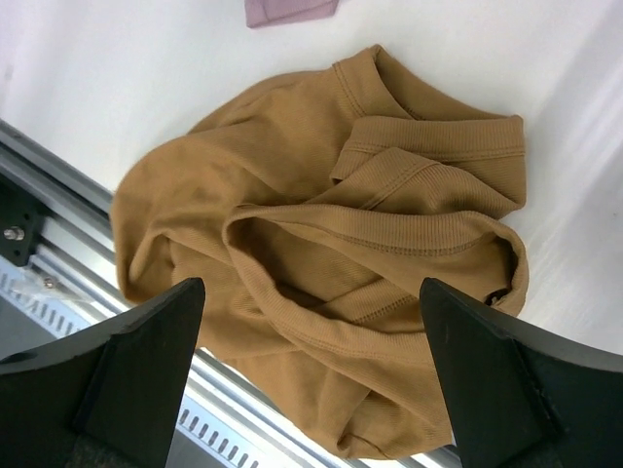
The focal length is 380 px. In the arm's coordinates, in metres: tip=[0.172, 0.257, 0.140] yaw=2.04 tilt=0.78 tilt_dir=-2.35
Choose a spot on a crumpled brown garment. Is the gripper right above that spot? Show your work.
Crumpled brown garment: pixel (291, 194)
Spot straight below the gripper: (353, 253)
Offset right in the image: about -0.047 m
Offset up in the image: about 0.033 m
Image right, in the arm's axes = (cos(yaw), sin(yaw)) = (cos(2.04), sin(2.04)) = (-0.452, 0.892)
Image up, in the arm's axes = (-sin(yaw), cos(yaw)) = (-0.892, -0.452)
Move = offset right * image right + offset up * image up = -0.047 * (-0.452, 0.892) + 0.033 * (-0.892, -0.452) = (-0.008, -0.057) m
Goal = tip + move = (0.172, 0.257) + (-0.008, -0.057) = (0.164, 0.200) m
Distance to move = sqrt((-0.008)^2 + (-0.057)^2) = 0.058 m
Lined up (within 0.02 m)? 0.058 >= 0.02, so no
